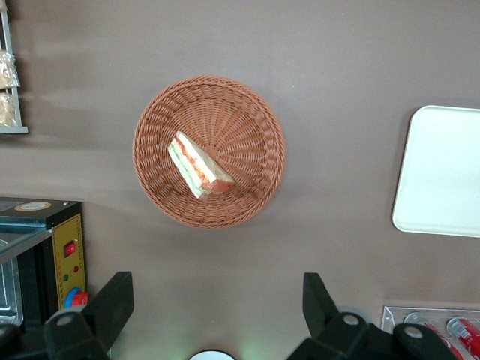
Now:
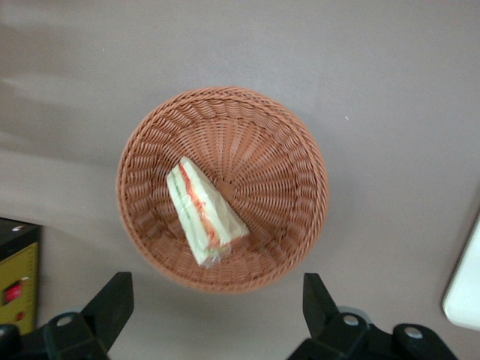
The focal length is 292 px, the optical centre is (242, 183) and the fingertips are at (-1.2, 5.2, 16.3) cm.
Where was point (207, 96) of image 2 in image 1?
[187, 84]
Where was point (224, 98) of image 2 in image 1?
[199, 84]
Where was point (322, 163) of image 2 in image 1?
[276, 120]
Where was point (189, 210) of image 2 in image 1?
[186, 165]
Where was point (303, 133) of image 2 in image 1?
[259, 100]
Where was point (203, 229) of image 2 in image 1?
[197, 175]
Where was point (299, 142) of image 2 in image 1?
[258, 107]
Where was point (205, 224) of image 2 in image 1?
[198, 172]
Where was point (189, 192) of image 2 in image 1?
[184, 154]
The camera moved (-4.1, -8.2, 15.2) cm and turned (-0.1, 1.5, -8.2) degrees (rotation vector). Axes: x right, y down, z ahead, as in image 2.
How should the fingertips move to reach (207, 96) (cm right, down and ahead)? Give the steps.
In image 1: (187, 84)
Lens distortion: small
Without the rotation = (187, 84) rotated by (0.1, -1.5, 8.2) degrees = (194, 76)
Shift in y = 76 − 96 = -20 px
Pixels from centre = 76 − 183 = -107 px
Depth = (focal length × move down − pixels from centre × move ahead) ÷ shift = (292 × (-8.2) − (-107) × 15.2) ÷ (-20) = (-2394.4 − (-1626.4)) ÷ (-20) = -768 ÷ (-20) = 38.4 cm
Right of the camera = (x − centre x) × depth ÷ focal length = (207 − 242) × 38.4 ÷ 292 = -4.6 cm
Down from the camera = (y − centre y) × depth ÷ focal length = (96 − 183) × 38.4 ÷ 292 = -11.4 cm
Offset = (right, down, depth) − fingertips = (-4.6, -11.4, 38.4) − (-1.2, 5.2, 16.3) = (-3.4, -16.6, 22.1) cm
Between the fingers? no
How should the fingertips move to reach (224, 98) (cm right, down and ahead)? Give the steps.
In image 1: (199, 84)
Lens distortion: small
Without the rotation = (199, 84) rotated by (0.1, -1.5, 8.2) degrees = (206, 77)
Shift in y = 77 − 98 = -21 px
Pixels from centre = 77 − 183 = -106 px
Depth = (focal length × move down − pixels from centre × move ahead) ÷ shift = (292 × (-8.2) − (-106) × 15.2) ÷ (-21) = (-2394.4 − (-1611.2)) ÷ (-21) = -783.2 ÷ (-21) = 37.3 cm
Right of the camera = (x − centre x) × depth ÷ focal length = (224 − 242) × 37.3 ÷ 292 = -2.3 cm
Down from the camera = (y − centre y) × depth ÷ focal length = (98 − 183) × 37.3 ÷ 292 = -10.9 cm
Offset = (right, down, depth) − fingertips = (-2.3, -10.9, 37.3) − (-1.2, 5.2, 16.3) = (-1.1, -16.1, 21.0) cm
Between the fingers? no
